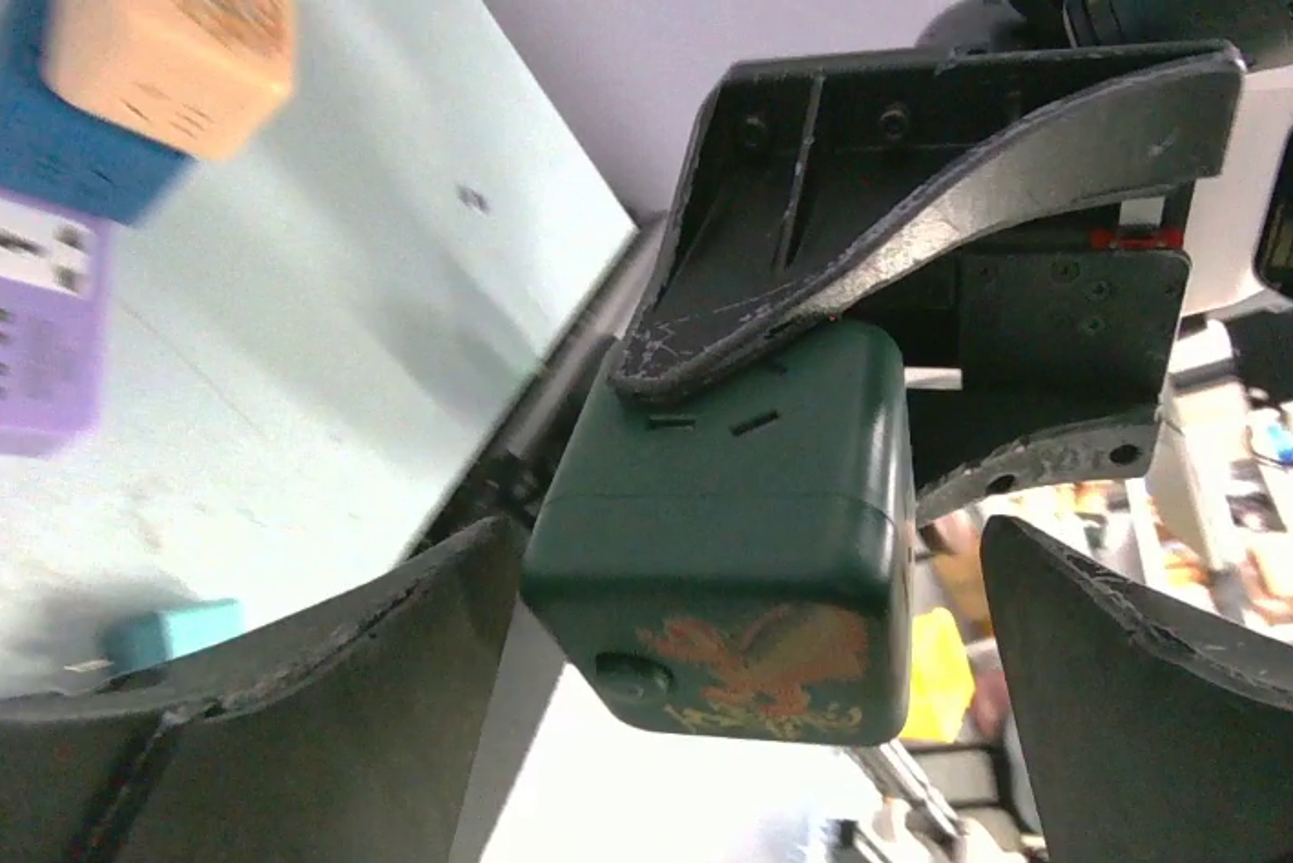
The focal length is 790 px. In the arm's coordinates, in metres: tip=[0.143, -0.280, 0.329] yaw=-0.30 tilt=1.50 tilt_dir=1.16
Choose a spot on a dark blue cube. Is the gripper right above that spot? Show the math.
Dark blue cube: pixel (66, 159)
Where the gripper would land: (749, 532)
Offset right in the picture ≈ -0.093 m
Offset up in the picture ≈ 0.187 m
Picture right, in the arm's axes = (cos(yaw), sin(yaw)) = (cos(-0.30), sin(-0.30)) = (0.955, -0.296)
Picture up, in the arm's axes = (-sin(yaw), cos(yaw)) = (0.296, 0.955)
Move = offset right × picture right + offset up × picture up = -0.093 × (0.955, -0.296) + 0.187 × (0.296, 0.955) = (-0.033, 0.206) m
Target = tip + move = (0.143, -0.280) + (-0.033, 0.206) = (0.110, -0.074) m
Distance to move = √((-0.033)² + 0.206²) = 0.209 m
Lined up (within 0.02 m)? 0.209 ≥ 0.02, so no
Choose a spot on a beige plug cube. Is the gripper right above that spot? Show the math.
Beige plug cube: pixel (174, 68)
Where the gripper would land: (749, 532)
Offset right in the picture ≈ -0.089 m
Offset up in the picture ≈ 0.189 m
Picture right, in the arm's axes = (cos(yaw), sin(yaw)) = (cos(-0.30), sin(-0.30)) = (0.955, -0.296)
Picture up, in the arm's axes = (-sin(yaw), cos(yaw)) = (0.296, 0.955)
Move = offset right × picture right + offset up × picture up = -0.089 × (0.955, -0.296) + 0.189 × (0.296, 0.955) = (-0.029, 0.207) m
Target = tip + move = (0.143, -0.280) + (-0.029, 0.207) = (0.114, -0.073) m
Distance to move = √((-0.029)² + 0.207²) = 0.209 m
Lined up (within 0.02 m)? 0.209 ≥ 0.02, so no
